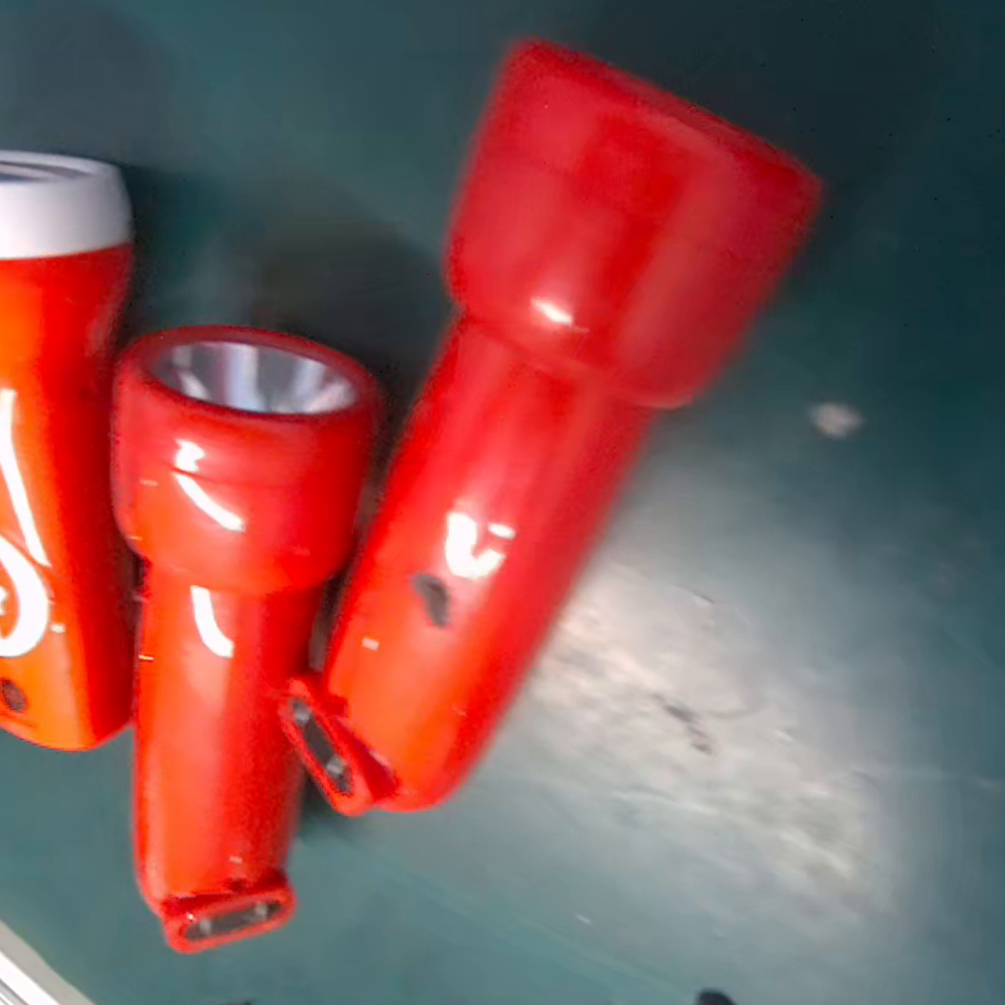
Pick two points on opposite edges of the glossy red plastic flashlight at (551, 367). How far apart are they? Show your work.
Real span ≈ 11.6 cm
Edges: (341, 808), (679, 100)
Apparent span = √((679 − 341)² + (808 − 100)²) = 785 px
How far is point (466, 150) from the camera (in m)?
0.151
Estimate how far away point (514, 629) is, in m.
0.139
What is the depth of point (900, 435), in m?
0.141
